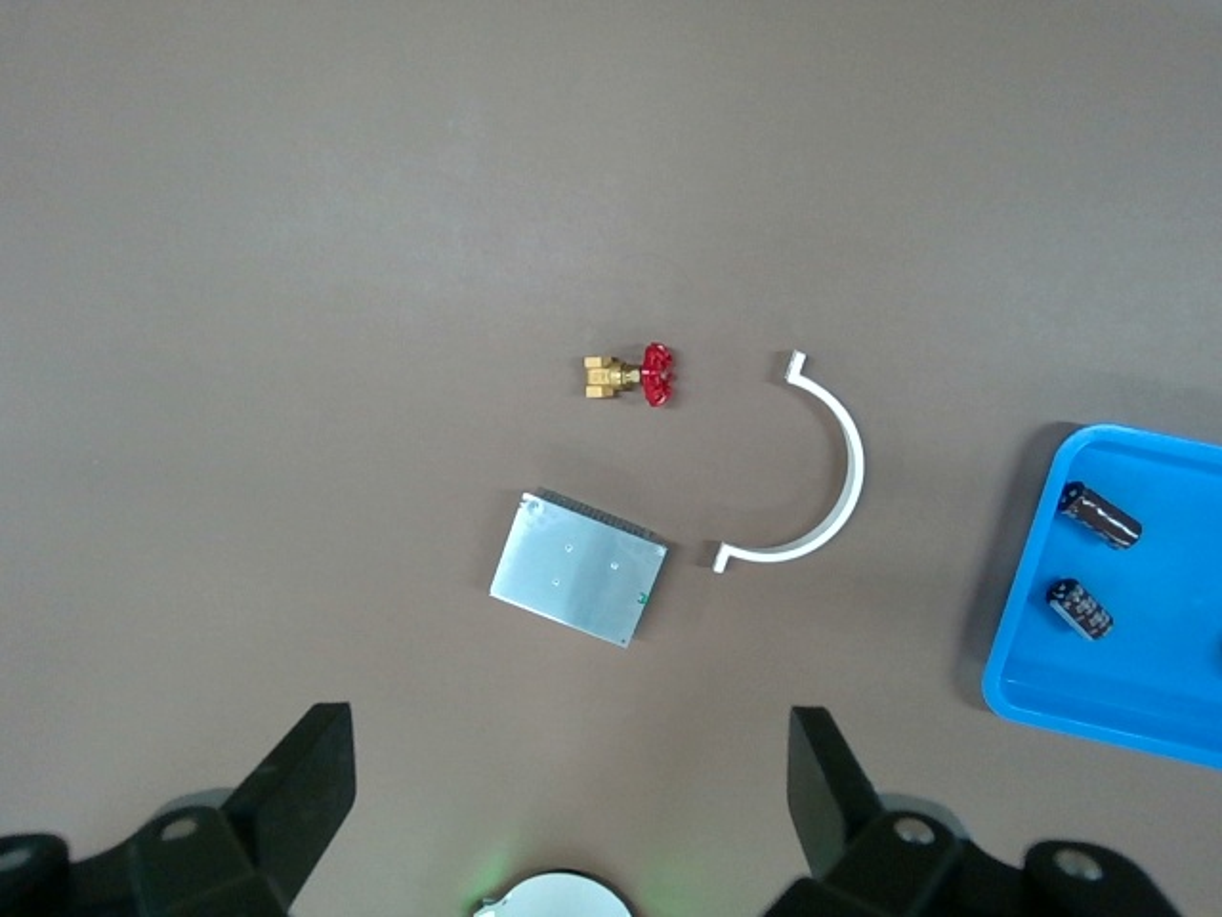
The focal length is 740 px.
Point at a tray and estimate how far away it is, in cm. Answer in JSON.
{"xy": [1138, 686], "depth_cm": 64.6}
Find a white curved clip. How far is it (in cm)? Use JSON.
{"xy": [787, 553], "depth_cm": 63.2}
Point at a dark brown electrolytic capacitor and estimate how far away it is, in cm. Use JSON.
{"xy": [1079, 505], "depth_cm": 59.5}
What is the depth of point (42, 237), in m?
0.667
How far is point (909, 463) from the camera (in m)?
0.632
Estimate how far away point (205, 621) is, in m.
0.720
